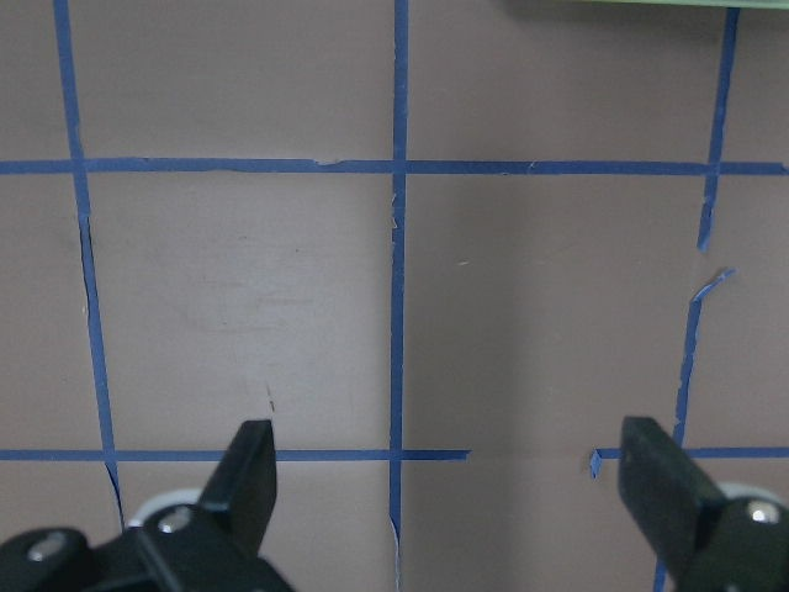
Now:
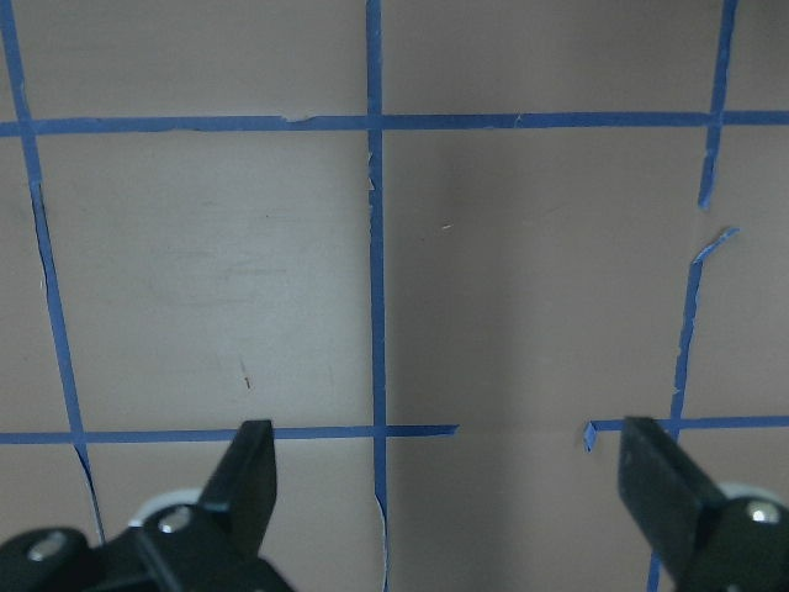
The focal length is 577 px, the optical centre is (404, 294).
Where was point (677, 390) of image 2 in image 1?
[678, 421]
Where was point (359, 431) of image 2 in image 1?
[376, 454]
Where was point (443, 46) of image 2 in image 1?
[463, 99]
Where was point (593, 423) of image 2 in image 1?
[598, 451]
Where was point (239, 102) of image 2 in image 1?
[276, 147]
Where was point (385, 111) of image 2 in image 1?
[409, 157]
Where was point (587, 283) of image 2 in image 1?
[593, 317]
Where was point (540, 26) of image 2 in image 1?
[552, 83]
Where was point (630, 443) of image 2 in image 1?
on the gripper
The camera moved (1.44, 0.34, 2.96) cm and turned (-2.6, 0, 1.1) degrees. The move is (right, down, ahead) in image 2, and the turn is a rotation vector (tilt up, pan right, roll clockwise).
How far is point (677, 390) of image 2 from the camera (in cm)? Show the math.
Match in image 1: (678, 421)
Lens distortion: small
With the camera's turn undone = (678, 421) rotated by (2.6, 0, -1.1) degrees = (678, 389)
Parallax in x = 678 - 677 = 1 px, too small to triangulate
Depth ~ 45.8 cm
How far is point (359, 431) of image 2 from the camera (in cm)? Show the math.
Match in image 1: (376, 454)
Lens distortion: small
With the camera's turn undone = (376, 454) rotated by (2.6, 0, -1.1) degrees = (379, 427)
Parallax in x = 379 - 359 = 20 px
Pixels from centre = 379 - 404 = -25 px
Depth = (focal length * move right - pixels from centre * move ahead) / parallax = (577 * 1.44 - (-25) * 2.96) / 20 = (830.88 - (-74)) / 20 = 904.88 / 20 = 45.2 cm
